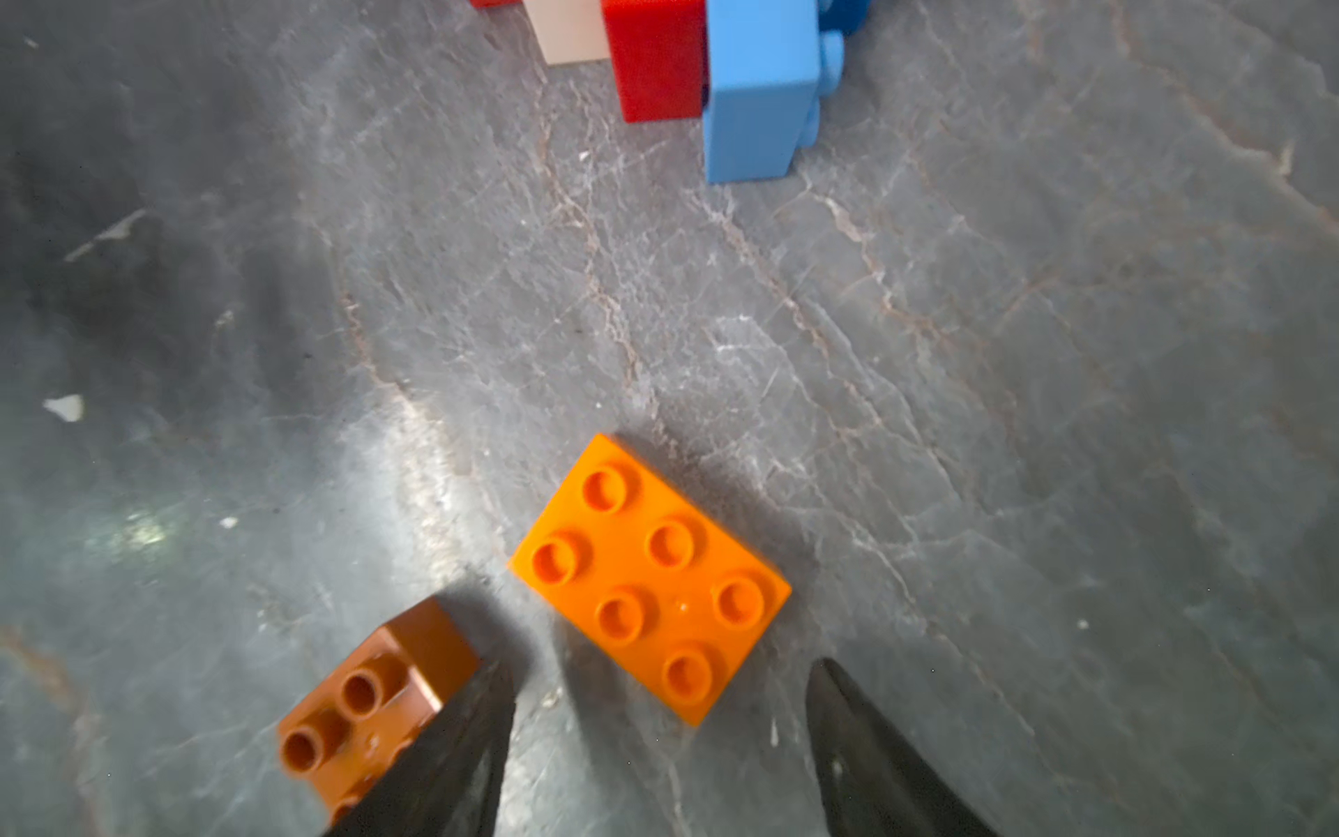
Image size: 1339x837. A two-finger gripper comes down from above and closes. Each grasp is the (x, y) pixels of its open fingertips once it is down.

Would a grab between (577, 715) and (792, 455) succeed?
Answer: Yes

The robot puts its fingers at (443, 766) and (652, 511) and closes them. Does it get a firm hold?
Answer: No

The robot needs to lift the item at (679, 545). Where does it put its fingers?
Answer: [[579, 665], [725, 455]]

